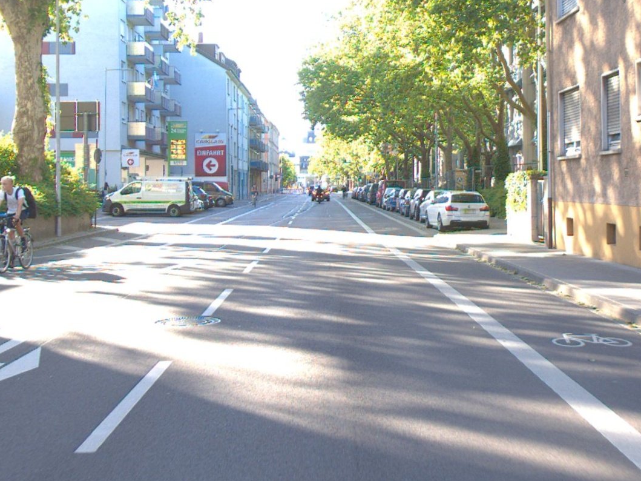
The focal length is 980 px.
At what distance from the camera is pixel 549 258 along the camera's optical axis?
60.0ft

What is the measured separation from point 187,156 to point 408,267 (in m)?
61.5

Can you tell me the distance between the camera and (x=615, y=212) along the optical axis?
18117mm

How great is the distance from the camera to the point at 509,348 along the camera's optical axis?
9.07m

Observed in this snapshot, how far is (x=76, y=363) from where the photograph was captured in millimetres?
8585

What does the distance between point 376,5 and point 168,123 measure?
111ft

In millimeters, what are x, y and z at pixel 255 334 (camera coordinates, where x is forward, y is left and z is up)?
(10021, 648, -906)

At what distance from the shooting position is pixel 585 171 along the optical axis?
2011 centimetres

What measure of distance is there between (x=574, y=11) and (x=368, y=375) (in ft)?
48.5

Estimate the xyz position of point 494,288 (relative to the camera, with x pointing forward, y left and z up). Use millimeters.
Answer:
(14406, -2573, -679)

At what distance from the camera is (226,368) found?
8.29 metres

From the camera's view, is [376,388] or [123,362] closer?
[376,388]

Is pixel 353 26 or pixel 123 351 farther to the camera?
pixel 353 26

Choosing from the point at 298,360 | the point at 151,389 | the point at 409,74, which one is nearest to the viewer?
the point at 151,389

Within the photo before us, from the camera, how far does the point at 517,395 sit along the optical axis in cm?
705

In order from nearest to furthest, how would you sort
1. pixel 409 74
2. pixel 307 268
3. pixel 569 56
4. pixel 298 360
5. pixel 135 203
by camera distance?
pixel 298 360, pixel 307 268, pixel 569 56, pixel 409 74, pixel 135 203

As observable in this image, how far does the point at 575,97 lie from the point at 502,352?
13.3 meters

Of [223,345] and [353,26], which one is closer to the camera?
[223,345]

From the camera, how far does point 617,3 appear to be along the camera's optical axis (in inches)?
692

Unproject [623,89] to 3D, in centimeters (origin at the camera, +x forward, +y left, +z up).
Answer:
(1737, -550, 261)

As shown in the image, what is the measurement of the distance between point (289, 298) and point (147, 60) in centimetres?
6433

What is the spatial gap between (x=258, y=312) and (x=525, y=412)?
5.44 m

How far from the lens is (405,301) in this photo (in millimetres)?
12778
